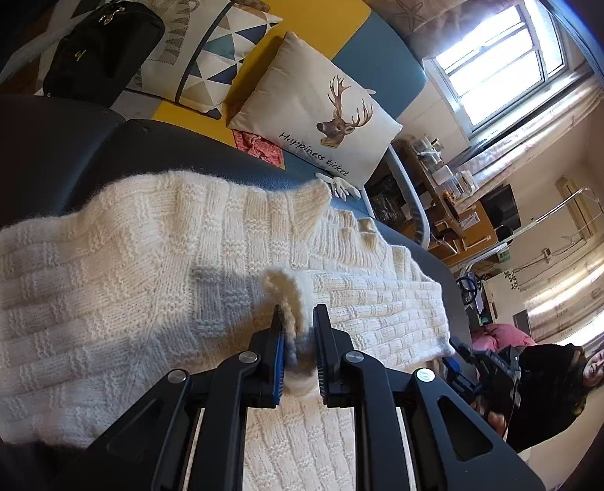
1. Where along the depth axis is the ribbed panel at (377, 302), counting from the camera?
Somewhere near 9.4 in.
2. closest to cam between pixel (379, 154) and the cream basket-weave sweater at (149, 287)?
The cream basket-weave sweater at (149, 287) is closer.
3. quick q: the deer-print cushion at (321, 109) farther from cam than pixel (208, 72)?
Yes
